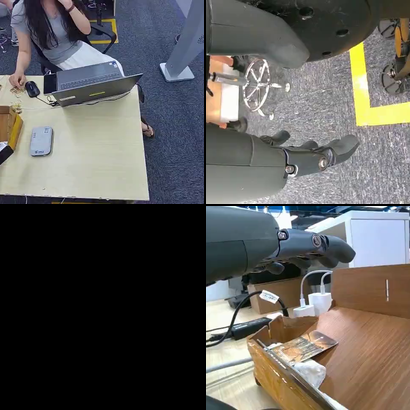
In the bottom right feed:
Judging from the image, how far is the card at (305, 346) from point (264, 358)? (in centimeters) I'd say 5.7 centimeters.
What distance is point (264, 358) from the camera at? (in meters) Its depth is about 0.188 meters.
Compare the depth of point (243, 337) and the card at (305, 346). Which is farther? Point (243, 337) is the farther one.
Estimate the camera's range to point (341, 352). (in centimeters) 20.0 centimeters or so.
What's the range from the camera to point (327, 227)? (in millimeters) 428 millimeters.
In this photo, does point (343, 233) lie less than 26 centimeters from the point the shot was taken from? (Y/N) N
